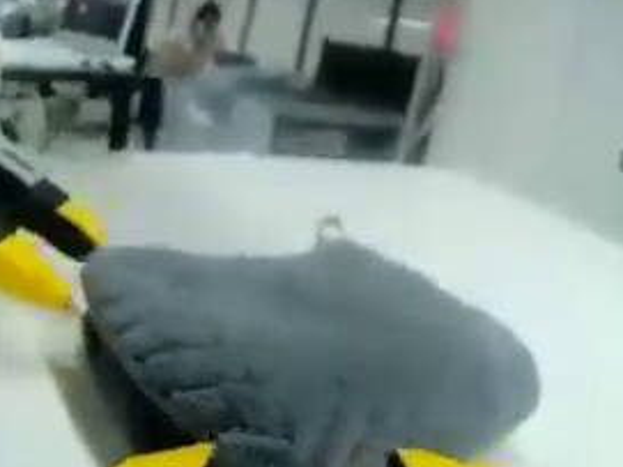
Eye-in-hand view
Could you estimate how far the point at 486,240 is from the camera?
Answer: Around 63.8 cm
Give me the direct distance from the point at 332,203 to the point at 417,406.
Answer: Around 46.5 cm
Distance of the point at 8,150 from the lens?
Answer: Around 25.3 cm
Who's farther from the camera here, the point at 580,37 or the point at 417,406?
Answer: The point at 580,37
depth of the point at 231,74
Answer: Around 244.5 cm
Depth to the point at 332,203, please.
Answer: Around 63.0 cm
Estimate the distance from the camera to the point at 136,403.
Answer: Around 21.6 cm
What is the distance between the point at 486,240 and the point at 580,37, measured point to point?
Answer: Around 236.1 cm
